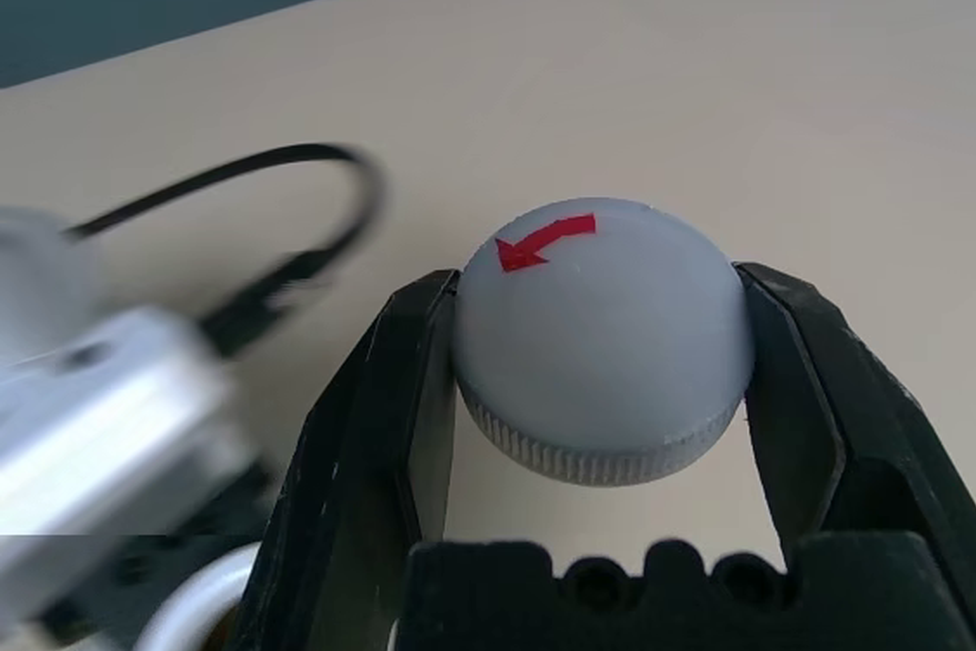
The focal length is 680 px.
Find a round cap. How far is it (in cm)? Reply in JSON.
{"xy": [606, 345], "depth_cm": 10.6}
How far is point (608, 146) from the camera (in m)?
0.510
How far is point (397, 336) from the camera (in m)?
0.100
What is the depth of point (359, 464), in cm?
7.8
